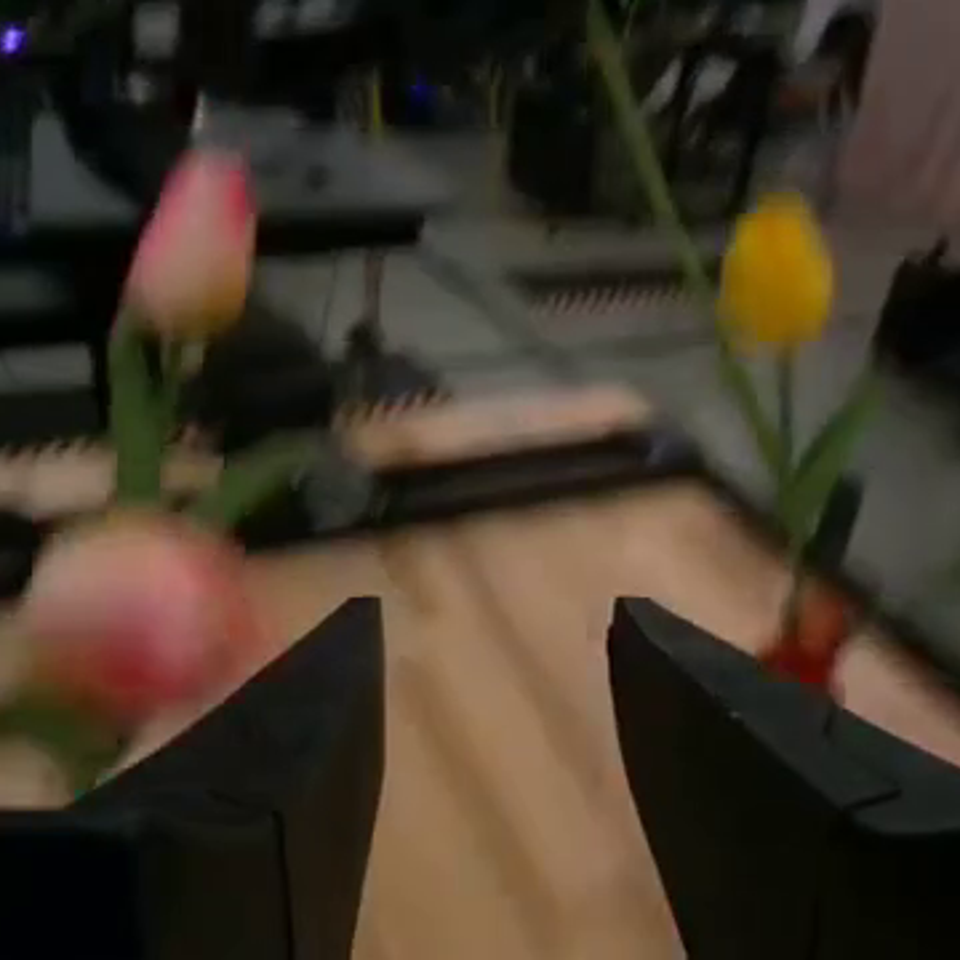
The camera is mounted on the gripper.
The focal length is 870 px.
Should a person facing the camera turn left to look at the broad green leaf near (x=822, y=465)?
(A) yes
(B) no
A
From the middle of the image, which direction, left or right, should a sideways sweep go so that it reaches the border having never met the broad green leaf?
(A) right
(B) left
B
